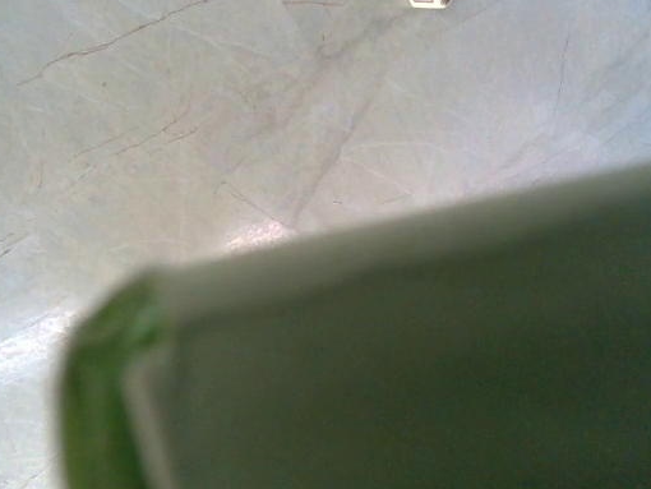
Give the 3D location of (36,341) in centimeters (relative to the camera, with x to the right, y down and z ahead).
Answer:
(-10.3, 3.4, 17.1)

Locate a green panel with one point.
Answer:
(453, 406)

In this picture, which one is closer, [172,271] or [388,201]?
[172,271]

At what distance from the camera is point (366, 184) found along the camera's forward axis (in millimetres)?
239

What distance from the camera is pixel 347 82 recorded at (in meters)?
0.210

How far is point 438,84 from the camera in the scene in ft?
0.794

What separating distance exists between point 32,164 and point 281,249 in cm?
10.3

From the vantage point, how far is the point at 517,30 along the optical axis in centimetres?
26.1

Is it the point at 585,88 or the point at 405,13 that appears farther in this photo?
the point at 585,88

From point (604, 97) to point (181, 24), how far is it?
29.1cm

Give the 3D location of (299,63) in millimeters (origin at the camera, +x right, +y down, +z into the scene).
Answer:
(-10, -69, 193)

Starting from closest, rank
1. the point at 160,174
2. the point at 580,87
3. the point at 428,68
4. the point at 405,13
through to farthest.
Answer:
the point at 160,174, the point at 405,13, the point at 428,68, the point at 580,87

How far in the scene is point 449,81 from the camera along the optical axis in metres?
0.246

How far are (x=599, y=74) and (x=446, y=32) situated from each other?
5.88 inches

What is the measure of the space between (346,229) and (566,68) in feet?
0.562

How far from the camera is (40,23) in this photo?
13.8 cm

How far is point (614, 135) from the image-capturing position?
1.214 ft

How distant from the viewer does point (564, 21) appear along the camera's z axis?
28.1 cm
